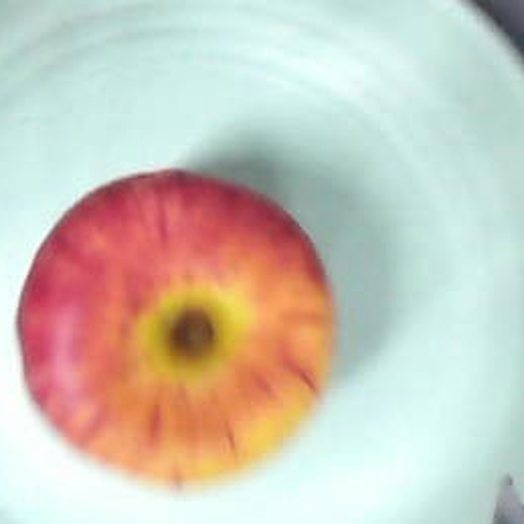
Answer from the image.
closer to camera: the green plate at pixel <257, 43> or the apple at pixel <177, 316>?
the apple
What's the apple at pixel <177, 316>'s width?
6.3 cm
